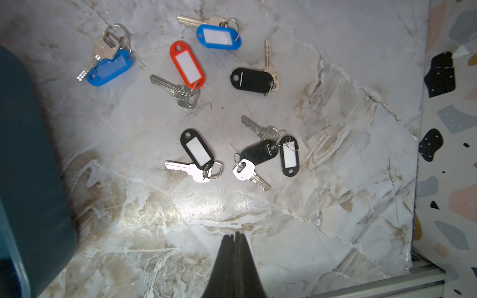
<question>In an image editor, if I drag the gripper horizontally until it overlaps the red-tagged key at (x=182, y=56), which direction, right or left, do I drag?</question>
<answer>left</answer>
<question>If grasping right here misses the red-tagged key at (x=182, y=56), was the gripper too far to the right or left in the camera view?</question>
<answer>right</answer>
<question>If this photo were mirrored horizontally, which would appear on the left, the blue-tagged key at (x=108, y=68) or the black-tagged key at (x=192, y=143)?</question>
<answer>the black-tagged key</answer>
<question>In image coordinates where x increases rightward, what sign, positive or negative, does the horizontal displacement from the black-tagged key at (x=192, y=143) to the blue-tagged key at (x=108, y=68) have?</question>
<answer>negative</answer>
